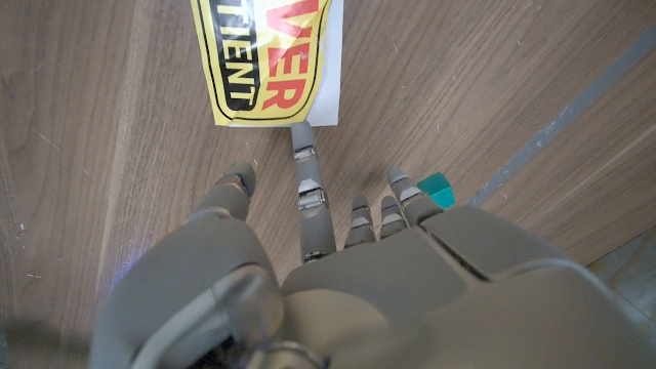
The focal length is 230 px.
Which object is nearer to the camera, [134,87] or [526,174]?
[134,87]

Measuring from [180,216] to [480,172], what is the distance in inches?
13.25

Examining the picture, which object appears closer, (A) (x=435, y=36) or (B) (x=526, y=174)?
(A) (x=435, y=36)

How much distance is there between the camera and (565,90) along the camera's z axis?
0.692ft

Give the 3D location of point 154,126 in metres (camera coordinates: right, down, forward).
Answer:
(-0.151, -0.052, 0.204)

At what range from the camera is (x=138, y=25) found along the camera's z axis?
166 millimetres

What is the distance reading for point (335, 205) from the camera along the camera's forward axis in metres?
0.262

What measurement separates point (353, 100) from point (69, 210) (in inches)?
12.39

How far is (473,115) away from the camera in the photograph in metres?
0.217

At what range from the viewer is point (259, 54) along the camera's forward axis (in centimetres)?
17.7

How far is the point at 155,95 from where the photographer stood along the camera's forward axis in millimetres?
191

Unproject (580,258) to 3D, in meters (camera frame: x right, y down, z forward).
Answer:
(0.387, 0.095, 0.343)

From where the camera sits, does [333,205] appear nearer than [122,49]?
No

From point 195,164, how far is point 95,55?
0.099 m

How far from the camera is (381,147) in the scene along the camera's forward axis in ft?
0.749

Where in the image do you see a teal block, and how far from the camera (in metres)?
[438, 190], 0.231 metres

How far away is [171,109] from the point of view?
19.7cm

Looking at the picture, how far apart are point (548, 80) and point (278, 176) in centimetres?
26.4
